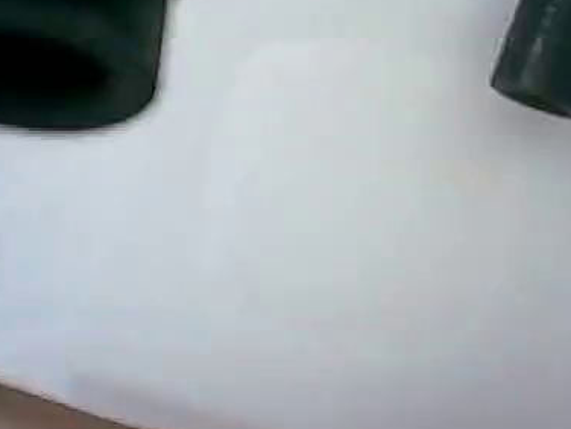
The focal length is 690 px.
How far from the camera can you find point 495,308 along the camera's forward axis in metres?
0.279

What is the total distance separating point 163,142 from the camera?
285 mm

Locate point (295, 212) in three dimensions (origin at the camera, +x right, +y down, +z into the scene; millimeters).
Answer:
(4, -1, 282)

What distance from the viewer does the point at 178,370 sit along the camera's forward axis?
0.281 meters

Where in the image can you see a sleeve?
[23,34]

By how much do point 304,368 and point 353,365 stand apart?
19 mm

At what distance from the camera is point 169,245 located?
0.933ft

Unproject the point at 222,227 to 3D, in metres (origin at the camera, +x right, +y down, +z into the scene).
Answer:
(-0.025, 0.005, 0.283)

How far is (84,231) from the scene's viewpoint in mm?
285

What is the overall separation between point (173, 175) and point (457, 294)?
12.6 cm

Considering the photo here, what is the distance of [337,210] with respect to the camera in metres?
0.282

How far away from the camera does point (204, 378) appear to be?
0.921 ft

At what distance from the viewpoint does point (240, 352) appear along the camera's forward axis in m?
0.281

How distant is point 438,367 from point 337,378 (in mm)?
41

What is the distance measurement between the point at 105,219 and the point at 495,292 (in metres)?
0.161
